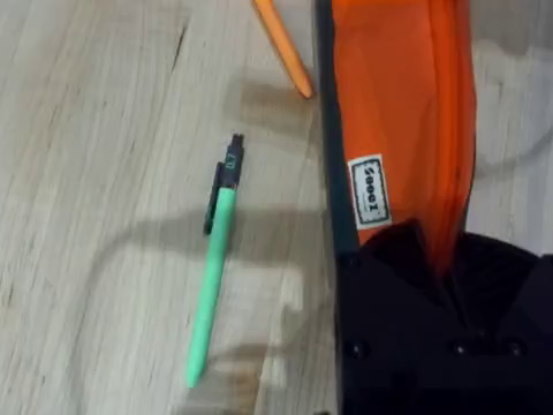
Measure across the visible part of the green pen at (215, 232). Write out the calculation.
Real span ≈ 14.5 cm
Endpoints: (189, 386), (233, 136)
Apparent span = √((233 − 189)² + (386 − 136)²) = 254 px
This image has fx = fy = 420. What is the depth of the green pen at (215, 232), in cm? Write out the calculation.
Depth = focal length × real span ÷ apparent span = 420 × 14.5 ÷ 254 = 24.0 cm
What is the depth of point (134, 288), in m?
0.241
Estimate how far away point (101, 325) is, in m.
0.237
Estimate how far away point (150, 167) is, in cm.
25.1
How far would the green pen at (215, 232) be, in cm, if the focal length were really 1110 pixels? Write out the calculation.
Depth = focal length × real span ÷ apparent span = 1110 × 14.5 ÷ 254 = 63.4 cm
